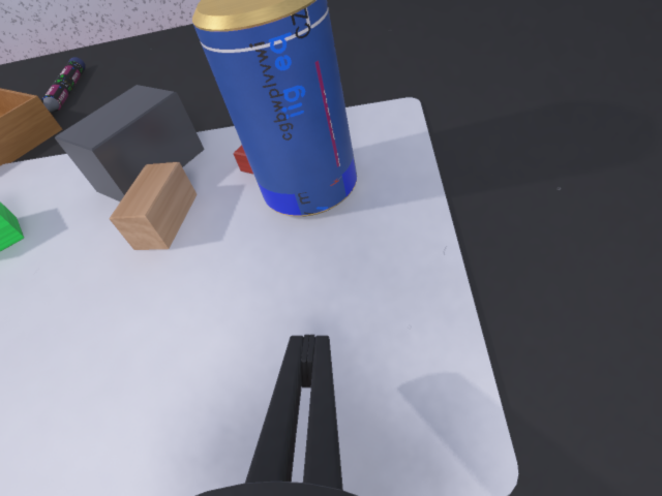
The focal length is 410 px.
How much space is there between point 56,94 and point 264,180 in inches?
14.49

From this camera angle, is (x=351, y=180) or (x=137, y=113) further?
(x=137, y=113)

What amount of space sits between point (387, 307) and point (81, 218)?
247 millimetres

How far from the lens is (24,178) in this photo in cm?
37.1

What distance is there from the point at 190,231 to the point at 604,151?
0.272 m

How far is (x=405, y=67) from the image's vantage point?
383mm

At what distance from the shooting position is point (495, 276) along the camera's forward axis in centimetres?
21.2

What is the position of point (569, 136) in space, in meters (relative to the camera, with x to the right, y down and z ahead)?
(0.159, -0.074, 0.275)

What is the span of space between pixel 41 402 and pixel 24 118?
0.320 meters

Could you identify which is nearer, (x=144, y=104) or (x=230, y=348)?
(x=230, y=348)

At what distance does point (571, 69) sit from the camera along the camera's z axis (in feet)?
1.079

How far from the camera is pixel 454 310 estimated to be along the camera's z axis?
20.0 centimetres

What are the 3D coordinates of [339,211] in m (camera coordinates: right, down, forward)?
(0.006, -0.024, 0.263)

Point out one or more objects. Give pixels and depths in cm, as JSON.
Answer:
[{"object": "can", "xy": [282, 97], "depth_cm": 20.2}, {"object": "marker", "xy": [63, 85], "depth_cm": 48.0}, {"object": "block", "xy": [154, 207], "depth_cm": 25.5}]

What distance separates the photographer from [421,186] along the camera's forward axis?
26.5cm

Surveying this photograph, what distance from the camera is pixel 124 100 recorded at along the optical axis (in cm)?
31.3

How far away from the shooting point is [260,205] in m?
0.283

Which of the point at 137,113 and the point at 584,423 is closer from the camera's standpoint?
the point at 584,423
